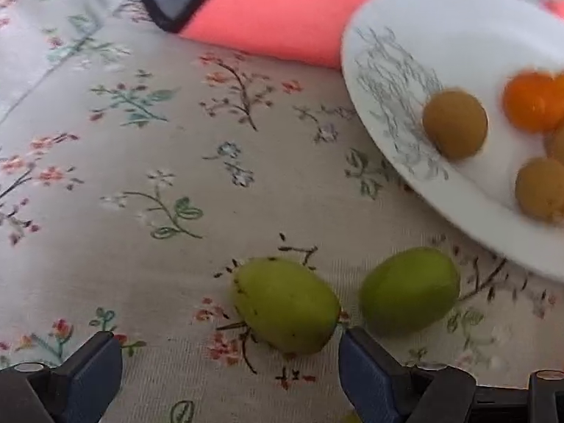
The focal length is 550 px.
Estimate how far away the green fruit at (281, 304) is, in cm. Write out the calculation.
Actual span ≈ 2.7 cm
Endpoints: (263, 341), (302, 266)
Span in the image = √((302 − 263)² + (341 − 266)²) = 85 px
Depth = focal length × actual span ÷ span in the image = 550 × 2.7 ÷ 85 = 17.5 cm
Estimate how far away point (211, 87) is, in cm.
25.7
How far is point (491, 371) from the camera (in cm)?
17.4
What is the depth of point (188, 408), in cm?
16.3
